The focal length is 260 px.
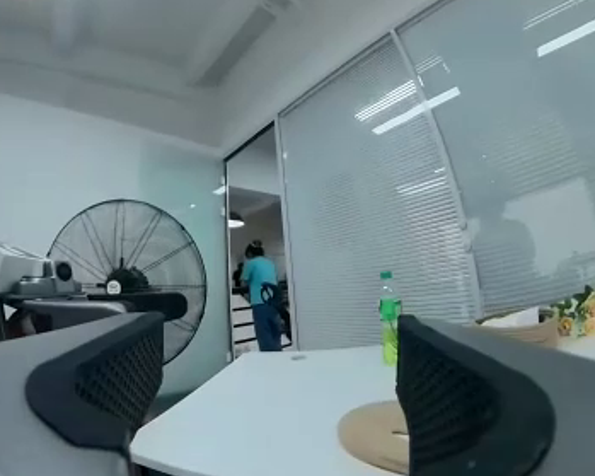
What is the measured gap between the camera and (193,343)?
2035 millimetres

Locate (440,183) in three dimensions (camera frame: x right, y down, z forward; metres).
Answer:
(0.660, -0.230, 1.096)

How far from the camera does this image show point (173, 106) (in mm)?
2204

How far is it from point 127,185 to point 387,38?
2.17m

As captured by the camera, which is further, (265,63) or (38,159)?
(265,63)

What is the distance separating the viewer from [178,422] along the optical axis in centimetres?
40.5

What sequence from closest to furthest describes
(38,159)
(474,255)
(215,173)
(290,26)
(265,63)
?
(474,255)
(38,159)
(290,26)
(265,63)
(215,173)

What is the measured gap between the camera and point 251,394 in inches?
21.28

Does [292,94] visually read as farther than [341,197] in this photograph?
Yes

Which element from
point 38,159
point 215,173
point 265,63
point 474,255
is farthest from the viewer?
point 215,173

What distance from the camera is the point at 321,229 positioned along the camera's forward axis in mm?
1594

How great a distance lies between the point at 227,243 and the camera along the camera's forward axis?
2.41 m

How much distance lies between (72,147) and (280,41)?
2.00 meters

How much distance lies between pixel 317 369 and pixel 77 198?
1.98 m

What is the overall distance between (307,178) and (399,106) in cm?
73.0

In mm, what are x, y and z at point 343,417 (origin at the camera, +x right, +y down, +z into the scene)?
(76, 287, 384)

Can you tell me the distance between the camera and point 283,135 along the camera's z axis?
1862 mm

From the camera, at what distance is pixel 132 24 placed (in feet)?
5.32

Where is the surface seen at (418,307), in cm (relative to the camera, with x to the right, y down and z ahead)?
(56.2, 33.6, 117.0)

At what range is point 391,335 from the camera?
2.045ft

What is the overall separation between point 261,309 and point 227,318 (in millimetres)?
382

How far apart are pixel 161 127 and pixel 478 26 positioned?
2528 mm

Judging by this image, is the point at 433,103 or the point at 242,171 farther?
the point at 242,171
